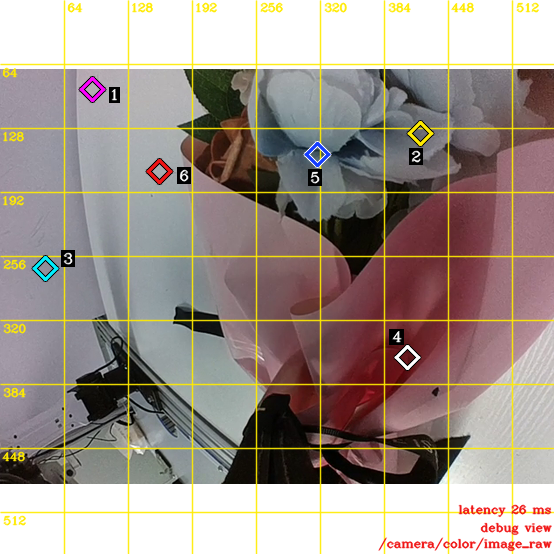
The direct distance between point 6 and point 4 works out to 29.6 centimetres.
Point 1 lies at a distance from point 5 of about 51.9 centimetres.
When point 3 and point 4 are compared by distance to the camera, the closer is point 4.
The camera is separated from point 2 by 7.1 centimetres.
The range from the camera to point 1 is 38.0 centimetres.
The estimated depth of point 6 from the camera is 29.7 centimetres.
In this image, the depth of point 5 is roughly 8.8 centimetres.
